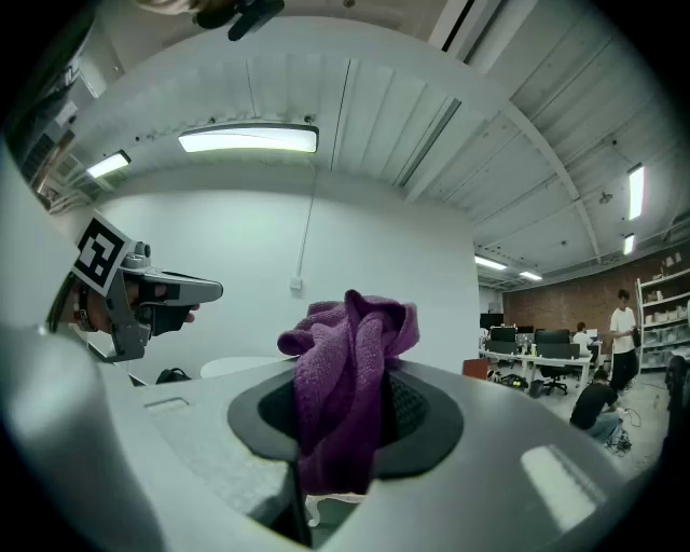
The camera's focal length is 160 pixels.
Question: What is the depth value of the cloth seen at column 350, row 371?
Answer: about 0.09 m

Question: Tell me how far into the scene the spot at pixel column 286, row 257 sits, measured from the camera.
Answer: about 1.21 m

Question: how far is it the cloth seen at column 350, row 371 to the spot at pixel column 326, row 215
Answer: about 1.41 m

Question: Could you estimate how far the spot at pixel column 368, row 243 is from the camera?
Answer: about 1.38 m

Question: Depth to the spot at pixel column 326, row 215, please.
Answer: about 1.36 m

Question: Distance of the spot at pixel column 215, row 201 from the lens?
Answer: about 1.17 m

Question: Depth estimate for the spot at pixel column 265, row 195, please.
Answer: about 1.28 m

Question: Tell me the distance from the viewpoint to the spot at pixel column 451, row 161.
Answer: about 1.19 m

